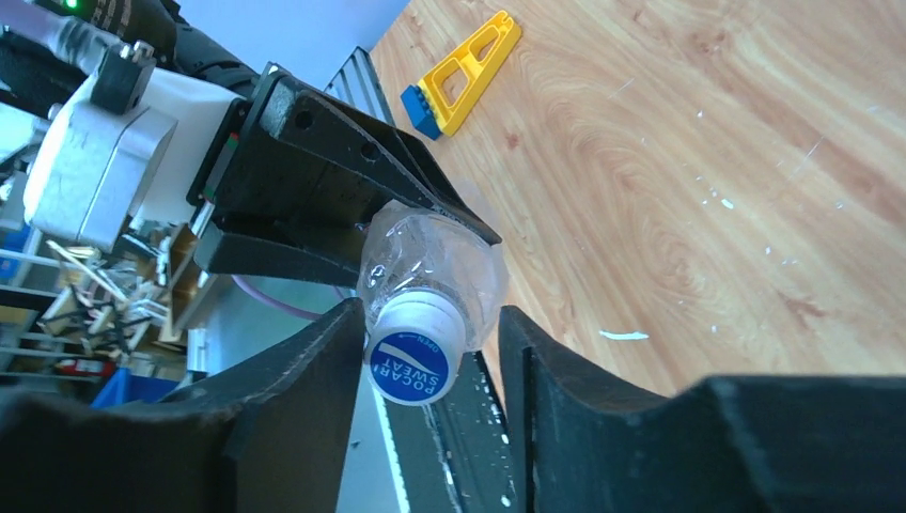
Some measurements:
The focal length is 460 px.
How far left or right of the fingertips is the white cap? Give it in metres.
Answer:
Left by 0.003 meters
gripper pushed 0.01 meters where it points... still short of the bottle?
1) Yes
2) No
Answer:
1
